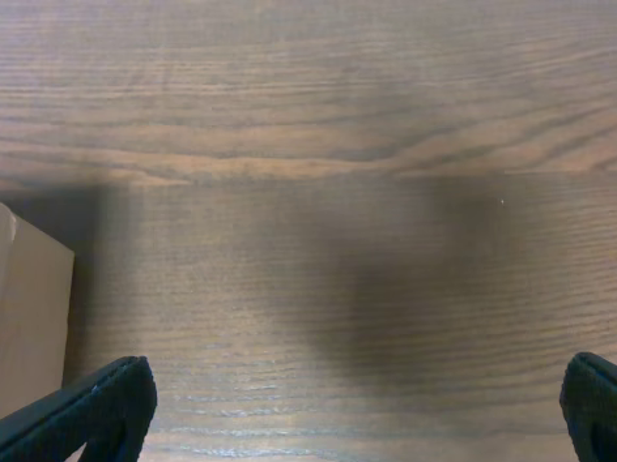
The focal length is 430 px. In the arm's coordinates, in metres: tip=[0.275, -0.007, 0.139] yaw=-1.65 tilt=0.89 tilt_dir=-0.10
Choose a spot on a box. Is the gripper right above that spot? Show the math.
Box: at (5, 265)
Where the gripper would land: (347, 419)
Error right in the image ≈ -0.158 m
Error up in the image ≈ 0.060 m
Image right, in the arm's axes = (cos(yaw), sin(yaw)) = (cos(-1.65), sin(-1.65)) = (-0.079, -0.997)
Image up, in the arm's axes = (-sin(yaw), cos(yaw)) = (0.997, -0.079)
Move = error right · image right + error up · image up = -0.158 · (-0.079, -0.997) + 0.060 · (0.997, -0.079) = (0.072, 0.153) m
Goal = tip + move = (0.275, -0.007) + (0.072, 0.153) = (0.347, 0.146) m
Distance to move = √(0.072² + 0.153²) = 0.169 m
Lined up (within 0.02 m)? 0.169 ≥ 0.02, so no
